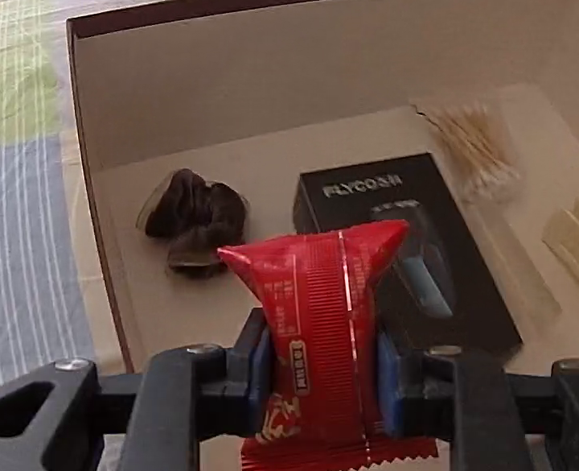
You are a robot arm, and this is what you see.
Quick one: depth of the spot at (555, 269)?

Roughly 14.0 in.

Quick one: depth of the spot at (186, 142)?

Roughly 14.6 in.

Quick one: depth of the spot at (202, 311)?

Roughly 12.6 in.

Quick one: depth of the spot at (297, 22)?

Roughly 12.5 in.

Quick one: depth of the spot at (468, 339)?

Roughly 10.9 in.

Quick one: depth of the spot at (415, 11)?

Roughly 13.3 in.

